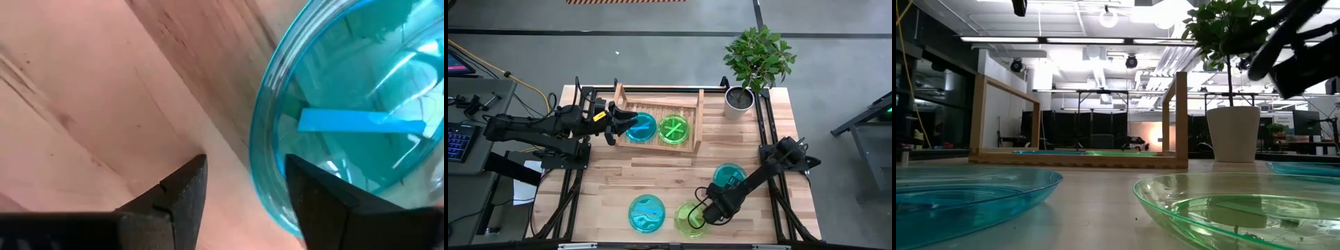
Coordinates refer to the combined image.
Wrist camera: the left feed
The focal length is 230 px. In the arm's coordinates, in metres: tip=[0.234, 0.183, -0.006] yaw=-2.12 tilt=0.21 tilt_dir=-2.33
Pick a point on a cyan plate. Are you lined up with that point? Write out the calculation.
Cyan plate: pixel (326, 83)
Where the gripper would land: (244, 158)
Offset right in the picture ~ 0.040 m
Offset up in the picture ~ 0.036 m
Picture right, in the arm's axes = (cos(yaw), sin(yaw)) = (cos(-2.12), sin(-2.12)) = (-0.522, -0.853)
Picture up, in the arm's axes = (-sin(yaw), cos(yaw)) = (0.853, -0.522)
Move = offset right * picture right + offset up * picture up = 0.040 * (-0.522, -0.853) + 0.036 * (0.853, -0.522) = (0.010, -0.053) m
Target = tip + move = (0.234, 0.183) + (0.010, -0.053) = (0.244, 0.130) m
Distance to move = sqrt(0.010**2 + (-0.053)**2) = 0.054 m
Lined up (within 0.02 m)? 0.054 >= 0.02, so no
